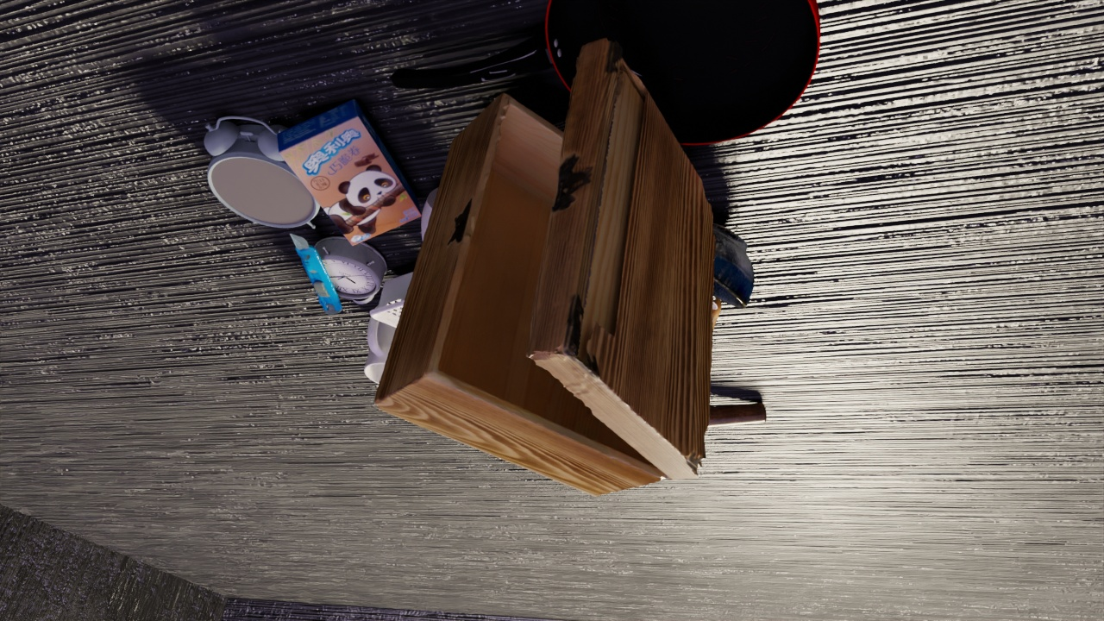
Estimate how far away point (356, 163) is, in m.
0.808
